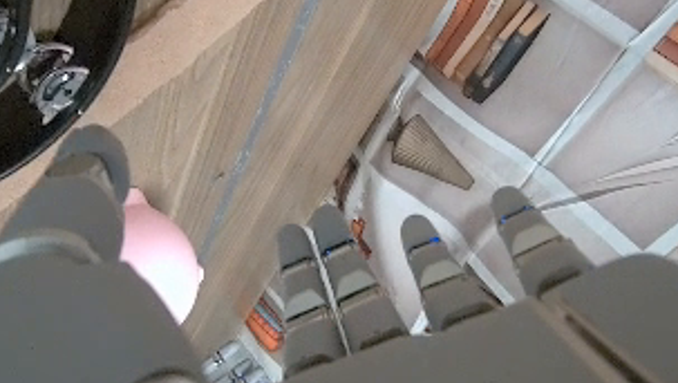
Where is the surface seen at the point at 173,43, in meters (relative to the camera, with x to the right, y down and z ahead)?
(-0.119, -0.097, 0.353)

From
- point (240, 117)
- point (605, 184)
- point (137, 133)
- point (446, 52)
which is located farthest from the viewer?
point (446, 52)

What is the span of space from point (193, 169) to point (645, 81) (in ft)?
1.557

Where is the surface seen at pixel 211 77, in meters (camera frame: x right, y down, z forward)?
(-0.108, -0.088, 0.416)

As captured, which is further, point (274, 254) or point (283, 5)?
point (274, 254)

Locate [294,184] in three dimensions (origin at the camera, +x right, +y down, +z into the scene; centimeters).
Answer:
(-6.7, -0.9, 71.8)

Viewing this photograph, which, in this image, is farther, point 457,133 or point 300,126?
point 457,133

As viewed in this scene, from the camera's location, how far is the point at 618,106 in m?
0.561

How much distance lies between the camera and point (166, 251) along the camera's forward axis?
1.358 feet

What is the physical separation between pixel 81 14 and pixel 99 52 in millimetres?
25

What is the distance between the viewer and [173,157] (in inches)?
18.04

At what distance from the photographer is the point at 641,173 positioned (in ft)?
1.862

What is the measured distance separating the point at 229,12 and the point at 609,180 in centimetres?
46.1

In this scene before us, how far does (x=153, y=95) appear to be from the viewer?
0.382 m

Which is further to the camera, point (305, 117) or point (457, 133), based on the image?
point (457, 133)

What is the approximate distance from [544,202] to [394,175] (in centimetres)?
21.3

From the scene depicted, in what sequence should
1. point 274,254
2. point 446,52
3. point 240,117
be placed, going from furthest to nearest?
point 274,254, point 446,52, point 240,117

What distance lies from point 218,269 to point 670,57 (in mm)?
612

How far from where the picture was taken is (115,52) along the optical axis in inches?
10.53

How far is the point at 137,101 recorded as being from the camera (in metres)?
0.370

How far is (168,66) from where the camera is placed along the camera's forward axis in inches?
14.40

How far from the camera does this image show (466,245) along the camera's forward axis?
726 millimetres

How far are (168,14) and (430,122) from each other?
441 millimetres
